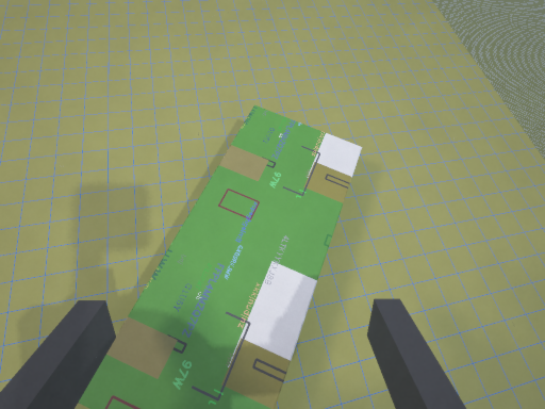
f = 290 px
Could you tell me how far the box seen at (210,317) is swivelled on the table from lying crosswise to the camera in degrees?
68°
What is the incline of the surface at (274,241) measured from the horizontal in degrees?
0°
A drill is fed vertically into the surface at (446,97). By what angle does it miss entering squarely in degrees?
0°
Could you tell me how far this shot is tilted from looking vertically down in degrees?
25°
